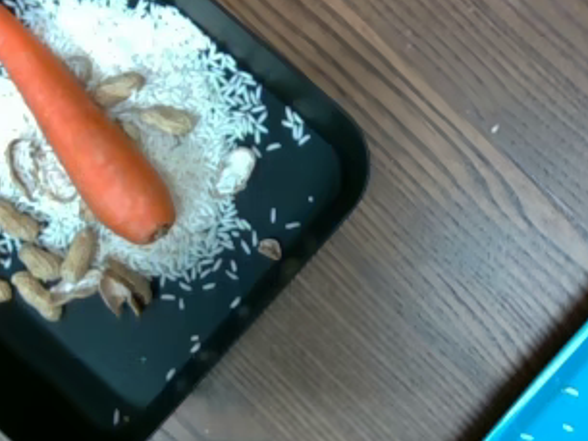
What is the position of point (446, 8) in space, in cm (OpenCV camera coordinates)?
(6.3, -8.7, 26.6)

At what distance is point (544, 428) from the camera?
26.3 centimetres

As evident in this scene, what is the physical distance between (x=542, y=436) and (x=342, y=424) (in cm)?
8.5

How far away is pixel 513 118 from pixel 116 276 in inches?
7.12

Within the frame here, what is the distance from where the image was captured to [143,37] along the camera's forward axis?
0.27m

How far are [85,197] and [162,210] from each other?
31mm

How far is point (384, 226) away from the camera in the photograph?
0.887ft

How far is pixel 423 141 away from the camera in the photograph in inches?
10.56

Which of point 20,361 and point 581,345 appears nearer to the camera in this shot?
point 581,345

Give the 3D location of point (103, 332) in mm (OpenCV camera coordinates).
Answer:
(-86, 50, 276)

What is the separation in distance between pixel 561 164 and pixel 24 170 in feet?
0.75

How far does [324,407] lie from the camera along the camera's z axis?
0.899 feet

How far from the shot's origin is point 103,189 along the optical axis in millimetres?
236

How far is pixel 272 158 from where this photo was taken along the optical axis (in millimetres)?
268

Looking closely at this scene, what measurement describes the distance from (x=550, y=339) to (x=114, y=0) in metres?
0.23

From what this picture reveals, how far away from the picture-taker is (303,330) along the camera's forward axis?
0.899ft

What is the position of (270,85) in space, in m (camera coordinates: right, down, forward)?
(-0.010, -0.056, 0.268)

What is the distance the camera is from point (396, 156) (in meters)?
0.27

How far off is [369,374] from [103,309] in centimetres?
12.1
